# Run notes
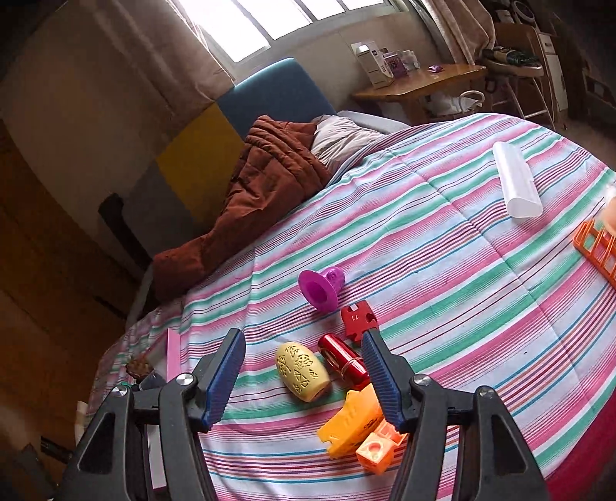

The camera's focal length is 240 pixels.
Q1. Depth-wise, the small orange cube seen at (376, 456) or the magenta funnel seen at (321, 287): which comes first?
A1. the small orange cube

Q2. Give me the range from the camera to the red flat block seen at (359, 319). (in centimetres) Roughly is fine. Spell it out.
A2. twenty-three centimetres

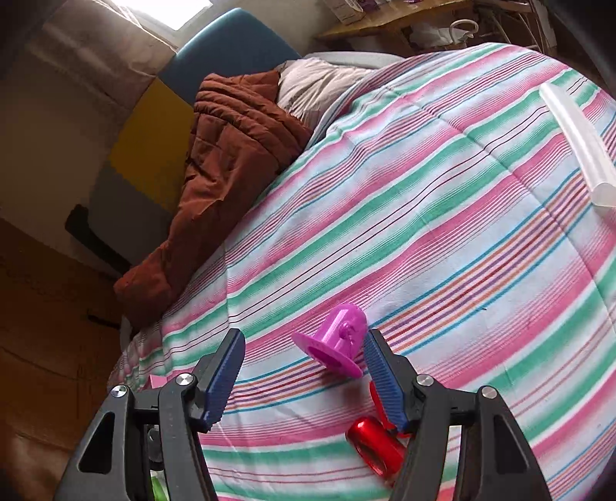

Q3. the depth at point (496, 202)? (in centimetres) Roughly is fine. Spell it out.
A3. thirteen centimetres

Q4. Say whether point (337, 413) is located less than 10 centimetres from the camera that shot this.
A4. no

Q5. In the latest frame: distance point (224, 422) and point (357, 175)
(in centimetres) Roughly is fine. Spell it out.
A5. thirty centimetres

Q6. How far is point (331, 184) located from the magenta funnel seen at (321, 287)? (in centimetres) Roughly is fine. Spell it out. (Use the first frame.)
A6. thirty centimetres

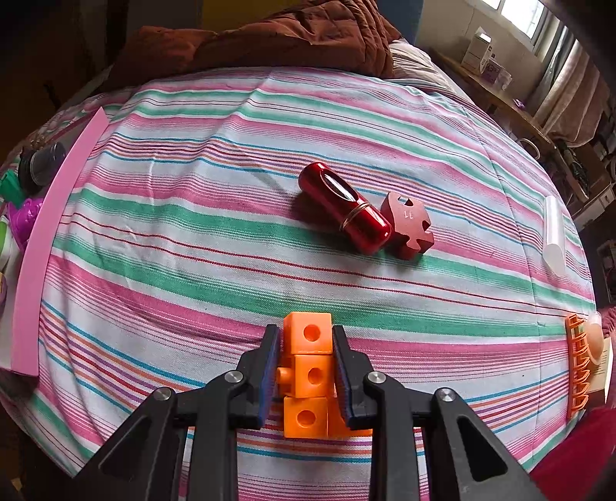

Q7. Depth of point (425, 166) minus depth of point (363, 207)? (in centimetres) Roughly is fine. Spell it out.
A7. six centimetres

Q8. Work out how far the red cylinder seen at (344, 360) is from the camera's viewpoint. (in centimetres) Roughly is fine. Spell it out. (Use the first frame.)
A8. twenty centimetres

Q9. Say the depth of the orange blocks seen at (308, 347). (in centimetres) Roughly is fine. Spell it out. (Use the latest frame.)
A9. ten centimetres

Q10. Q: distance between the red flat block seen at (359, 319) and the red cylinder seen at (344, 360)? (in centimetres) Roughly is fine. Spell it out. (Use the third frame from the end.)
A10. five centimetres

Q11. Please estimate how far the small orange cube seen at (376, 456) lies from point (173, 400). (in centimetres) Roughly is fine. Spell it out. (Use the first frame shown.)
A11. thirteen centimetres

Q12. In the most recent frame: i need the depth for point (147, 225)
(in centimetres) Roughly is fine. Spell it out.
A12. fourteen centimetres

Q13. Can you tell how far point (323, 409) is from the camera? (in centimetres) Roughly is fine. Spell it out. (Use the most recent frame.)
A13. nine centimetres

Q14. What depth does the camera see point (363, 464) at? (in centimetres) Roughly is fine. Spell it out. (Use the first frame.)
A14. thirteen centimetres

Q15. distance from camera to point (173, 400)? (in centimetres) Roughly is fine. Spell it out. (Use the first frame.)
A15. six centimetres

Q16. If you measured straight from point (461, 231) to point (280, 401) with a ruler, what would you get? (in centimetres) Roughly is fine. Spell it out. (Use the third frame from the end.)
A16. twenty-eight centimetres

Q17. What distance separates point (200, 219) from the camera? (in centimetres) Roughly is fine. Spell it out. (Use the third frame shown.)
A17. fourteen centimetres

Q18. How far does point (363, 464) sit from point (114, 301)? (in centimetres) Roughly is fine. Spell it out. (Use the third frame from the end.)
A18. one hundred fifty-nine centimetres

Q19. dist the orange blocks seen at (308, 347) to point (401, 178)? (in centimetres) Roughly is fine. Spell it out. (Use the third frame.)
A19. sixteen centimetres

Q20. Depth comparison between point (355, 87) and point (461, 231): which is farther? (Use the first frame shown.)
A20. point (355, 87)

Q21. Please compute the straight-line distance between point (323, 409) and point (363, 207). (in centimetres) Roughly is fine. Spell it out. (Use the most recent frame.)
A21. eleven centimetres

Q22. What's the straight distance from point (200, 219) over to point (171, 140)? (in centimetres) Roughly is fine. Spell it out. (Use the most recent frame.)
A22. eleven centimetres

